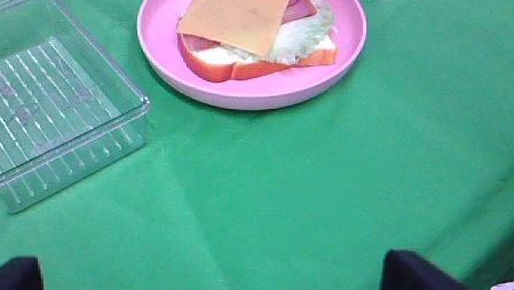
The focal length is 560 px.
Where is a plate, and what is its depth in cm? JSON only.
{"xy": [284, 88], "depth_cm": 49.6}
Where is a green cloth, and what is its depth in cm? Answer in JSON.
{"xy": [210, 266], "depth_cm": 39.5}
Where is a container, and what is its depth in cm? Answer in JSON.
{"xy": [40, 109], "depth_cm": 49.4}
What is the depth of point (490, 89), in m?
0.502
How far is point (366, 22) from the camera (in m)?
0.566
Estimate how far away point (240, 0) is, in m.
0.537
